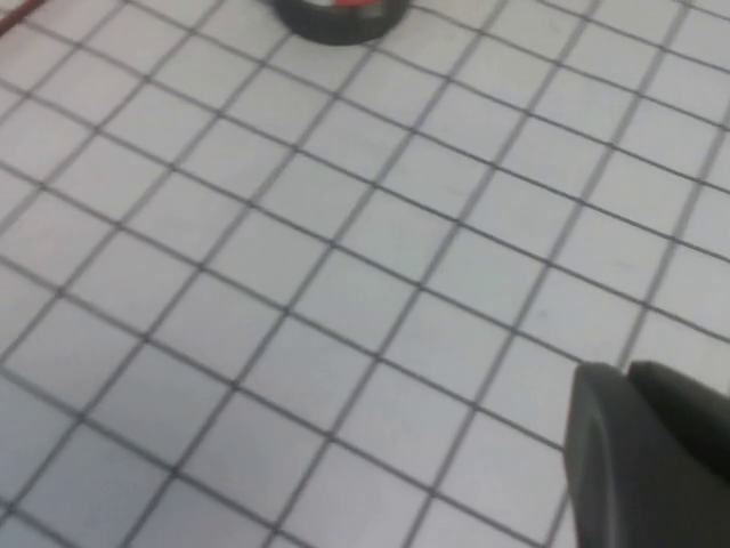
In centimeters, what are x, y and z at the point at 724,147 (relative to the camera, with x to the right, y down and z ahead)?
(21.0, -7.6, 39.5)

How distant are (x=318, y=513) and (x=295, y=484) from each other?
16mm

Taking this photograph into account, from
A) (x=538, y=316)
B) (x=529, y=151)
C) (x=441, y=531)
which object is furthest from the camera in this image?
(x=529, y=151)

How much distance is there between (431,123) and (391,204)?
0.06 metres

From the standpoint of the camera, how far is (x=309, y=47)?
418 millimetres

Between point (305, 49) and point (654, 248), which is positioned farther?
point (305, 49)

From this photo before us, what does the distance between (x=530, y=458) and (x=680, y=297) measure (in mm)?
118

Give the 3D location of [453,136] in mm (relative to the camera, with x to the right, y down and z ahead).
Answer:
(56, -83, 395)

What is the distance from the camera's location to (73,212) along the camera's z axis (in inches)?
14.14

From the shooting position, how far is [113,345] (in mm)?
330

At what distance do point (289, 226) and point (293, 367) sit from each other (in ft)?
0.25

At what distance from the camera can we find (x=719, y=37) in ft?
1.43

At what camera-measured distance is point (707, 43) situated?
0.43 m

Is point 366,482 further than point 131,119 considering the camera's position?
No

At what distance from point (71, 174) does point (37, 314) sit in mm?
80

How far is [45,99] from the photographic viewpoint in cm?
38.0

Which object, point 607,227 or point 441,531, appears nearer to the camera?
point 441,531

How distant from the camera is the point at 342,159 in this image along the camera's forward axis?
38.1 centimetres

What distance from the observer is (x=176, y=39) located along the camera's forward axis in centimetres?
41.5

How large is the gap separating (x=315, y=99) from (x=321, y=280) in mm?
117

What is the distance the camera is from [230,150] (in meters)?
0.38

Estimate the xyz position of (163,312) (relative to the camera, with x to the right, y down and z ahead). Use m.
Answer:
(-0.093, 0.015, 0.336)

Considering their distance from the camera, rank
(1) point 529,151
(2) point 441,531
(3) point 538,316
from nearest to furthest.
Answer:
(2) point 441,531
(3) point 538,316
(1) point 529,151
